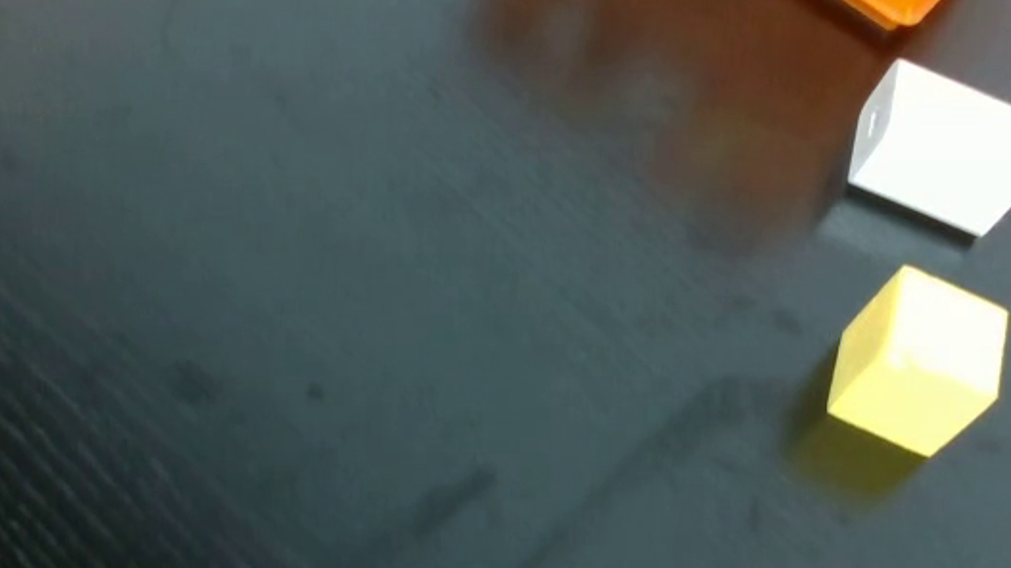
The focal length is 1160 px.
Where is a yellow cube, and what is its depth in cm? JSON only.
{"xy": [919, 357], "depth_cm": 34.1}
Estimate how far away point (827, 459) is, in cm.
35.9
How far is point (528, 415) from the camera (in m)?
0.341
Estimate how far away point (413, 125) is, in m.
0.391
